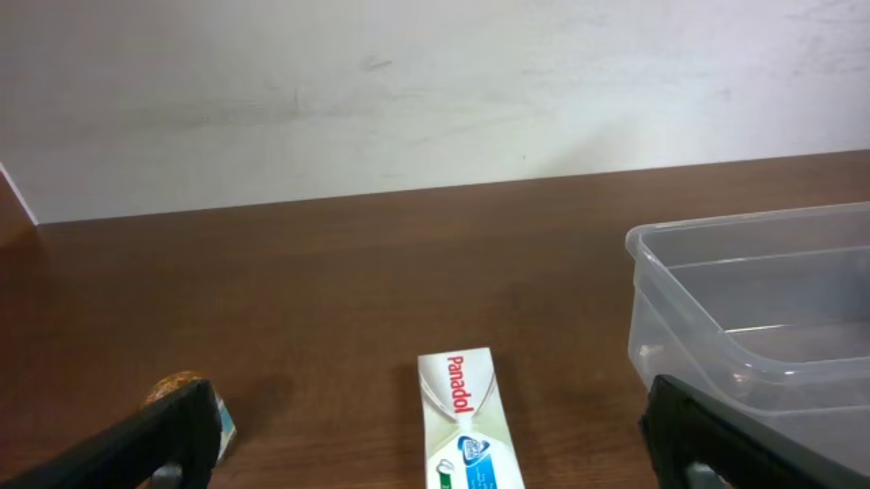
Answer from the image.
Question: Estimate the left/right move needed to align the gripper with the box at (469, 446).
Answer: right 0.7 inches

Question: To aim the TCP right at the box at (469, 446), is that up or down in the image?
A) up
B) down
Answer: B) down

Question: What is the projected distance from the fingertips to the box at (469, 446) along the approach direction?
A) 17.3 inches
B) 1.8 inches
C) 3.8 inches
D) 8.1 inches
Answer: C) 3.8 inches

